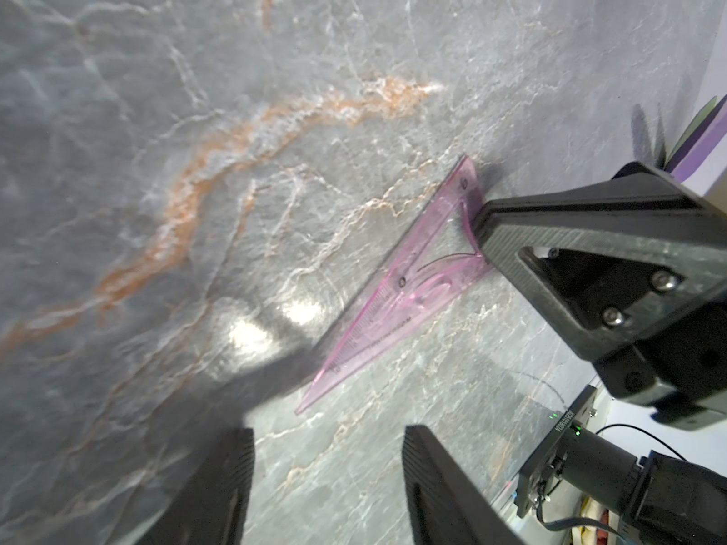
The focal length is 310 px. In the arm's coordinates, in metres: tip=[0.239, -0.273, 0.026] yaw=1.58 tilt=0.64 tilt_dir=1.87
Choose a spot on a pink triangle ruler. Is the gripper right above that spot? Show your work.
Pink triangle ruler: at (419, 286)
Going straight down, the gripper lands at: (295, 411)
Error right in the image ≈ 0.062 m
Error up in the image ≈ 0.030 m
Image right, in the arm's axes = (cos(yaw), sin(yaw)) = (cos(1.58), sin(1.58)) = (-0.009, 1.000)
Image up, in the arm's axes = (-sin(yaw), cos(yaw)) = (-1.000, -0.009)
Move = error right × image right + error up × image up = 0.062 × (-0.009, 1.000) + 0.030 × (-1.000, -0.009) = (-0.031, 0.062) m
Target = tip + move = (0.239, -0.273) + (-0.031, 0.062) = (0.208, -0.211) m
Distance to move = √((-0.031)² + 0.062²) = 0.069 m
Lined up (within 0.02 m)? 0.069 ≥ 0.02, so no
